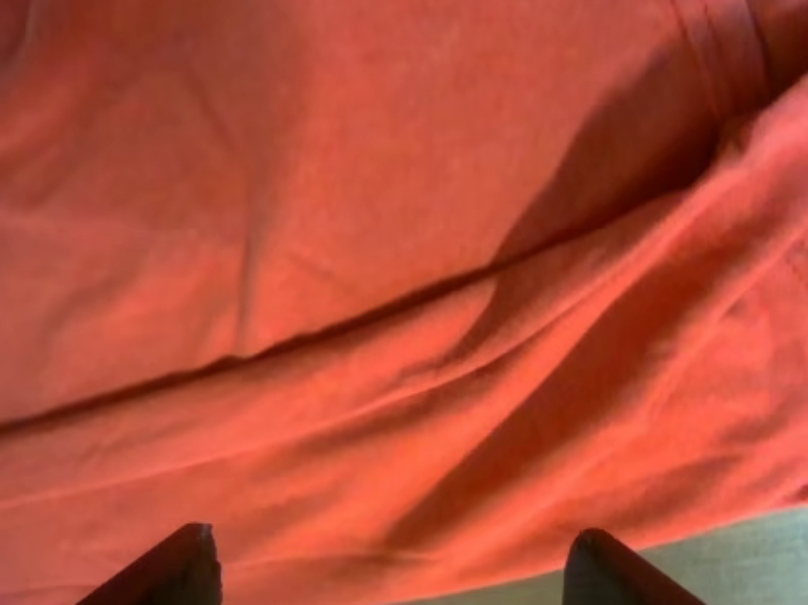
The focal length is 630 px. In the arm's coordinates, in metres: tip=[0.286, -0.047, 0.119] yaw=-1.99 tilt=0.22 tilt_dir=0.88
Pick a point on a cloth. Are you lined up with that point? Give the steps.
Cloth: pixel (400, 274)
Spot straight below the gripper: (473, 297)
Offset right in the picture: about -0.025 m
Offset up in the picture: about 0.005 m
Picture right, in the arm's axes = (cos(yaw), sin(yaw)) = (cos(-1.99), sin(-1.99)) = (-0.407, -0.913)
Picture up, in the arm's axes = (-sin(yaw), cos(yaw)) = (0.913, -0.407)
Move = offset right * picture right + offset up * picture up = -0.025 * (-0.407, -0.913) + 0.005 * (0.913, -0.407) = (0.015, 0.021) m
Goal = tip + move = (0.286, -0.047) + (0.015, 0.021) = (0.301, -0.026) m
Length of the move = sqrt(0.015^2 + 0.021^2) = 0.026 m
Lined up (within 0.02 m)? 0.026 >= 0.02, so no
